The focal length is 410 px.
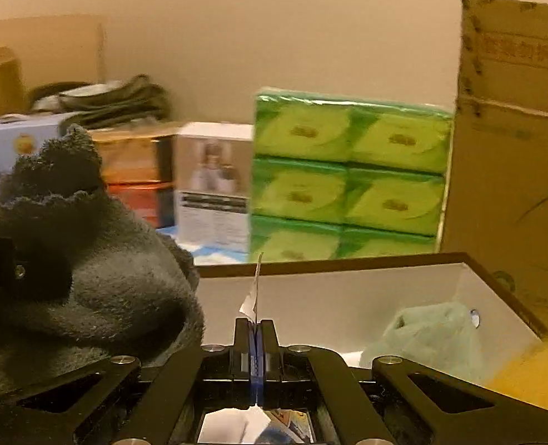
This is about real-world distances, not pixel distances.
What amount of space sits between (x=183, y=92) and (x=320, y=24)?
1.960 ft

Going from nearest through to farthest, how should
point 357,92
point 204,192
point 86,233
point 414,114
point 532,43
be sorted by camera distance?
point 86,233 < point 532,43 < point 414,114 < point 204,192 < point 357,92

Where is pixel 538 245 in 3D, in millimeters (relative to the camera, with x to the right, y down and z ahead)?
(329, 26, 441)

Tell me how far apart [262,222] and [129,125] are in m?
0.867

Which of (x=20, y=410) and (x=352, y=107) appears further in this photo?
(x=352, y=107)

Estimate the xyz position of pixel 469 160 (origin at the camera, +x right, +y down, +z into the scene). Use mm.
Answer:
(243, -77, 472)

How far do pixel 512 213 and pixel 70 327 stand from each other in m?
0.487

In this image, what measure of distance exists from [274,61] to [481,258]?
928 mm

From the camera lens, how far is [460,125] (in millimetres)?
466

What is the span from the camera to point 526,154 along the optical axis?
422 mm

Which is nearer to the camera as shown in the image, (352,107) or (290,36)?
(352,107)

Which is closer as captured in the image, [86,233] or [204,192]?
[86,233]

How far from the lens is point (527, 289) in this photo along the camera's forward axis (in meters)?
0.465

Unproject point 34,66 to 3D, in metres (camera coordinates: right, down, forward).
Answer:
(-0.953, -0.635, 1.386)

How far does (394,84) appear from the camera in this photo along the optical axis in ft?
3.355

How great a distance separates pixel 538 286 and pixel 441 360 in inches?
9.89

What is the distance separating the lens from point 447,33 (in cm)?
89.2

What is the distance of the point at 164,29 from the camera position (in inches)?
55.44

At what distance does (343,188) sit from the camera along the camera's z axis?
55.2 centimetres

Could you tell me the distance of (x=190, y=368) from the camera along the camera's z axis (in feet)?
0.283

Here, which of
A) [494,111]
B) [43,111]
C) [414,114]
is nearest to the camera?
[494,111]

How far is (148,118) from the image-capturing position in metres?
1.310

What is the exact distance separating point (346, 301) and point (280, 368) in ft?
1.051
